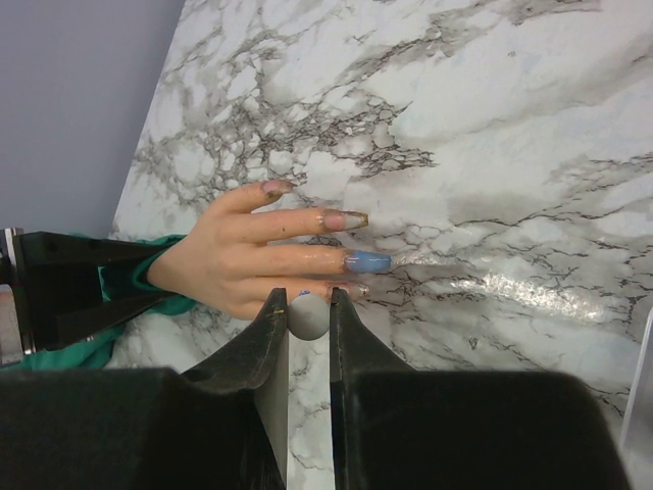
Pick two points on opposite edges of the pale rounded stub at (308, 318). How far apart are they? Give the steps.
Actual size ~ 1.6 cm
Edges: (308, 293), (308, 340)
Size in pixels = 340 - 293 = 47 px
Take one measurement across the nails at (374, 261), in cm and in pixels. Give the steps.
Actual size ~ 2.4 cm
Edges: (345, 261), (393, 261)
Size in pixels = 393 - 345 = 48 px
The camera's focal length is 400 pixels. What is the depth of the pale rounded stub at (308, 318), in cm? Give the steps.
Depth = focal length * actual size / size in pixels = 400 * 1.6 / 47 = 13.6 cm
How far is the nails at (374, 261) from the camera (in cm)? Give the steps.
Depth = focal length * actual size / size in pixels = 400 * 2.4 / 48 = 20.0 cm
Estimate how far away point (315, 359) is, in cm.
29.9
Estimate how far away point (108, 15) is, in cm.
61.6
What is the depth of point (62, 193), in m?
0.623
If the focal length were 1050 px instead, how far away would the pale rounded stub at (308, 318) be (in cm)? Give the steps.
Depth = focal length * actual size / size in pixels = 1050 * 1.6 / 47 = 35.7 cm
